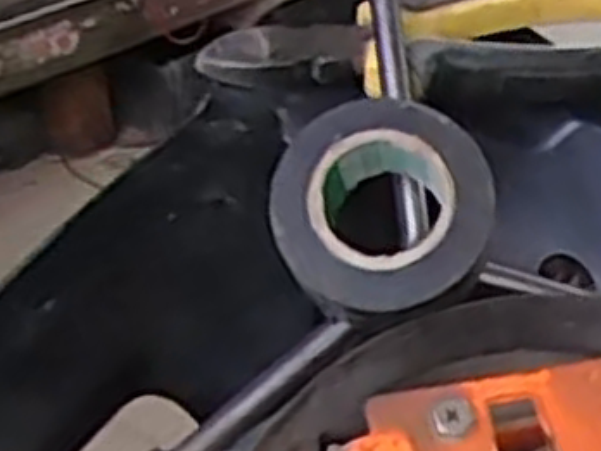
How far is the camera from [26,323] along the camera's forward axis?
29.0 cm

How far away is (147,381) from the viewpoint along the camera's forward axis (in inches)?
12.16

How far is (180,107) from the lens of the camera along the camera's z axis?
2.039 meters

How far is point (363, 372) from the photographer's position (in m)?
0.301

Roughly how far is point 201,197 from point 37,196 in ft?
5.284

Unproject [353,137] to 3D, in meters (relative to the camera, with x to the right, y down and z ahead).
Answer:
(0.014, -0.023, 0.302)

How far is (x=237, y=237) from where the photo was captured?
1.052 feet

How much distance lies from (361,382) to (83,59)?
1.568 metres

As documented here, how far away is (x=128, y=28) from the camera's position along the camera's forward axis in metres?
1.840

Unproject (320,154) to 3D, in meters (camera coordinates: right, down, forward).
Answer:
(0.005, -0.018, 0.302)

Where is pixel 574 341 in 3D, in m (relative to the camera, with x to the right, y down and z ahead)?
(0.077, 0.033, 0.321)

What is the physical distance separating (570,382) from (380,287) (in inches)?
2.40

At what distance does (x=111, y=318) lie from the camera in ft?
0.984

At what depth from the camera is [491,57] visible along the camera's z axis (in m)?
0.347

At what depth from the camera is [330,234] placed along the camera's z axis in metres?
0.297
